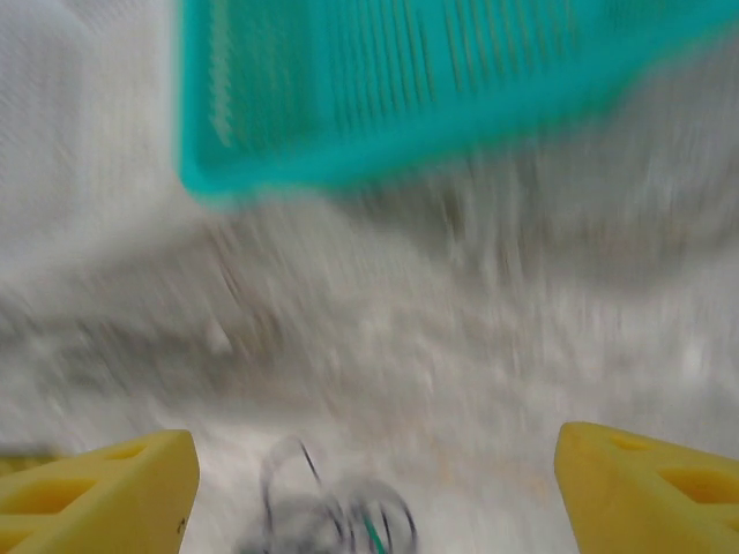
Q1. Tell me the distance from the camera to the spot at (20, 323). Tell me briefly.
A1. Maybe 46.0 centimeters.

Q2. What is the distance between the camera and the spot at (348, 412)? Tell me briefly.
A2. Around 28.8 centimeters.

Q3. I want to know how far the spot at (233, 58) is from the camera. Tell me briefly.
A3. Looks like 28.1 centimeters.

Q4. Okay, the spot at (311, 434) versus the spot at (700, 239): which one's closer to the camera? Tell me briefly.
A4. The spot at (700, 239) sits closer.

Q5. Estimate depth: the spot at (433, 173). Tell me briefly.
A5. About 29.3 centimeters.

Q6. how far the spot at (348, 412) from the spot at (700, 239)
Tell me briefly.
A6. Roughly 21.8 centimeters in a straight line.

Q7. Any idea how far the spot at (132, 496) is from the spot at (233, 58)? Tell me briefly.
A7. About 27.6 centimeters apart.

